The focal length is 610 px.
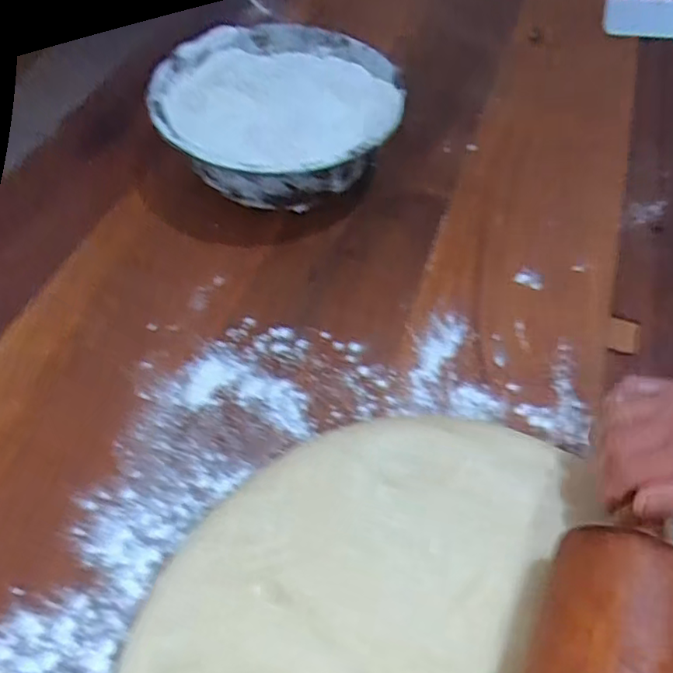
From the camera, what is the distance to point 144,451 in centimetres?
42.9

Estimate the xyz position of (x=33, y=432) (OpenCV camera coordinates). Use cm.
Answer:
(-21.6, 6.9, 43.5)

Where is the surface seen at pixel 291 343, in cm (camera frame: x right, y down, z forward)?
(-3.6, 0.6, 48.5)

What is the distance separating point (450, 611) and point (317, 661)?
8.0 centimetres

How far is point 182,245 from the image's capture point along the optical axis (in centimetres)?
54.4

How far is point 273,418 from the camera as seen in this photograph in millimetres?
445

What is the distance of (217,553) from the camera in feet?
1.21

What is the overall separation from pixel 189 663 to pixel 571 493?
0.24 metres

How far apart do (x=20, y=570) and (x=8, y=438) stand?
0.10 metres

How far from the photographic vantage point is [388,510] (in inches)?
15.06

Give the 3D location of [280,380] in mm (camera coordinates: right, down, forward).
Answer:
(-43, 33, 462)

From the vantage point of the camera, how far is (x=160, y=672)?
0.33 meters

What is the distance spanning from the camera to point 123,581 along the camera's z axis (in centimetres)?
37.7

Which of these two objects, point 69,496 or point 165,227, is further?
point 165,227

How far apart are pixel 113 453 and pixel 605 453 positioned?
1.051 feet

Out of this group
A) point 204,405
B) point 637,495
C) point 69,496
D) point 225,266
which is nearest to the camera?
point 637,495

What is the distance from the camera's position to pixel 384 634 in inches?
13.54

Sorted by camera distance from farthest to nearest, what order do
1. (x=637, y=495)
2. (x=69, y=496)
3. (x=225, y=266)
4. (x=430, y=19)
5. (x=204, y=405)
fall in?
(x=430, y=19) → (x=225, y=266) → (x=204, y=405) → (x=69, y=496) → (x=637, y=495)

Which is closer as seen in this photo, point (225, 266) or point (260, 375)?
point (260, 375)

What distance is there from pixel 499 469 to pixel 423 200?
287 mm

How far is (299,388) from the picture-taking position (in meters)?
0.46

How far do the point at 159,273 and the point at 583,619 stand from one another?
40.4cm

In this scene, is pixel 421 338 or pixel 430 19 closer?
pixel 421 338
